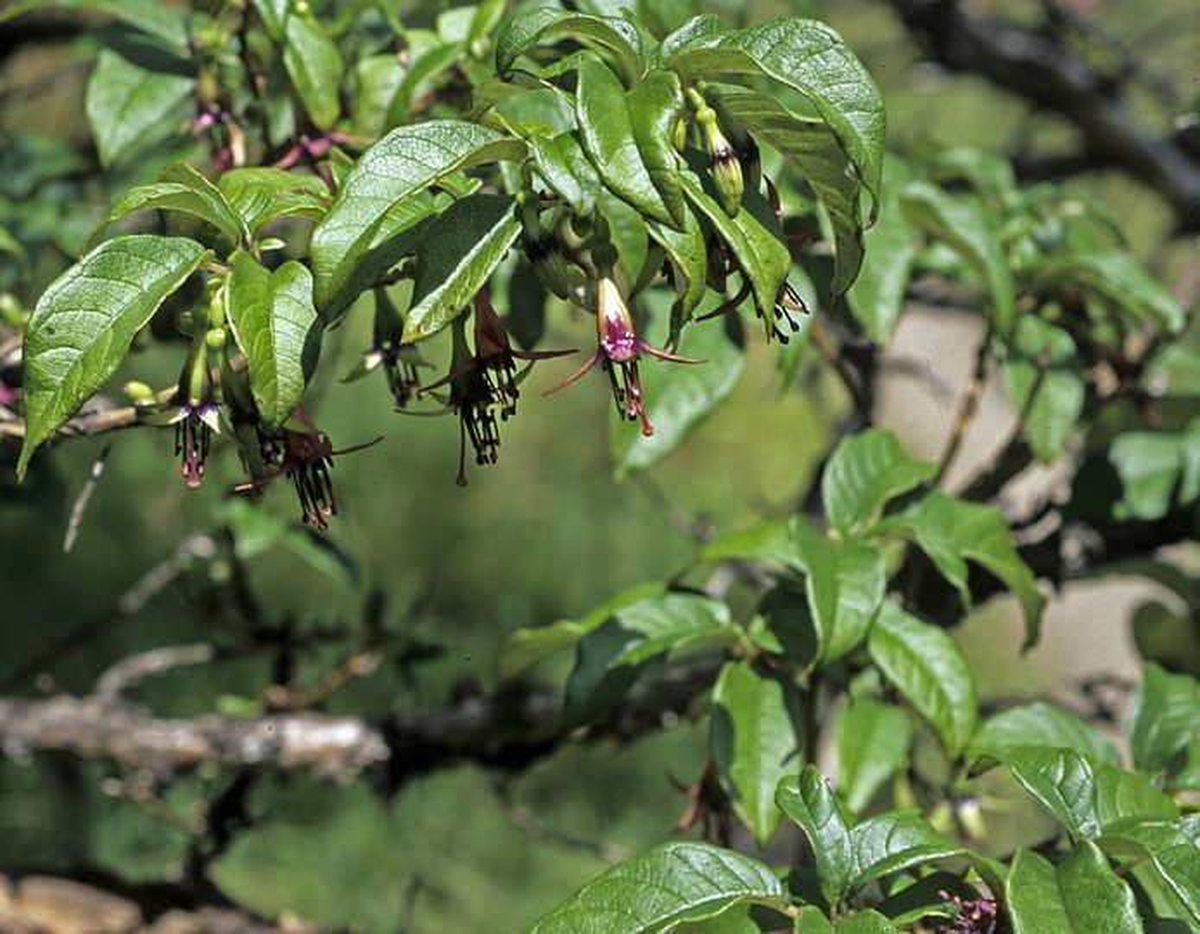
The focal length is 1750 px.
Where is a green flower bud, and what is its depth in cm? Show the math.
Location: (721, 161)
Endpoints: (704, 108), (737, 215)
Apparent size = sqrt((737 - 704)^2 + (215 - 108)^2) = 112 px
Physical size: about 1.7 cm
Depth = focal length * physical size / apparent size = 1750 * 1.7 / 112 = 26.6 cm
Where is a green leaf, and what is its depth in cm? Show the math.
Location: (663, 891)
Endpoints: (529, 929), (768, 869)
Apparent size = sqrt((768 - 529)^2 + (929 - 869)^2) = 246 px
Physical size: about 4.1 cm
Depth = focal length * physical size / apparent size = 1750 * 4.1 / 246 = 29.2 cm
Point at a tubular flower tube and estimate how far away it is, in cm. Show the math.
Location: (485, 383)
Endpoints: (464, 485), (486, 294)
Apparent size = sqrt((486 - 464)^2 + (485 - 294)^2) = 192 px
Physical size: about 3.3 cm
Depth = focal length * physical size / apparent size = 1750 * 3.3 / 192 = 30.1 cm
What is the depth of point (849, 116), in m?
0.269
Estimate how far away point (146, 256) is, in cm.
27.8
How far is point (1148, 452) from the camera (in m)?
0.448
